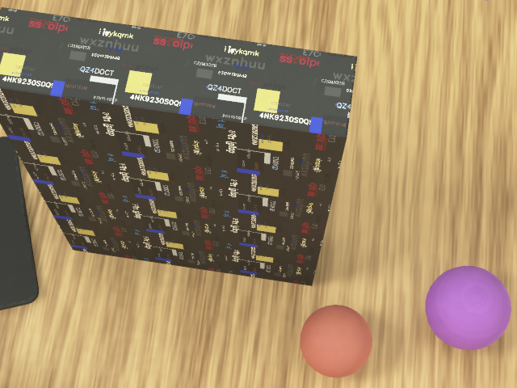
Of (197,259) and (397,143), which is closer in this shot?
(197,259)

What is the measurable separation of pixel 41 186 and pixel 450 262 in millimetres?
349

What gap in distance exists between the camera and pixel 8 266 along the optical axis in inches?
30.16

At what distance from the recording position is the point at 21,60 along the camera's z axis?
1.676 feet

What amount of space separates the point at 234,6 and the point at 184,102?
0.389 meters

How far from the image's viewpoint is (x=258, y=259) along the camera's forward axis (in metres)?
0.723

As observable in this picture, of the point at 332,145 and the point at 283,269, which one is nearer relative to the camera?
the point at 332,145

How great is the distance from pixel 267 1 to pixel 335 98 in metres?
0.392

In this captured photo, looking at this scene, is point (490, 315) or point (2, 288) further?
point (2, 288)

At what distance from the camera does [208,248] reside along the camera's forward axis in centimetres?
71.8

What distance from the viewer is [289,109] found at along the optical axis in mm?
501

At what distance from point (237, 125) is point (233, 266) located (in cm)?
26.7

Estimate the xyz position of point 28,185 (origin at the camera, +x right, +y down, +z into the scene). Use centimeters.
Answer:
(-20.0, -0.7, 80.1)

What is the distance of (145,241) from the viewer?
72.5 centimetres

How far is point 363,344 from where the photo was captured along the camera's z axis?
2.311 feet

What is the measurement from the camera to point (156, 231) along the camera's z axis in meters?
0.698

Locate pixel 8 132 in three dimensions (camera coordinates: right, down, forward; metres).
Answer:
(-0.153, -0.037, 0.562)
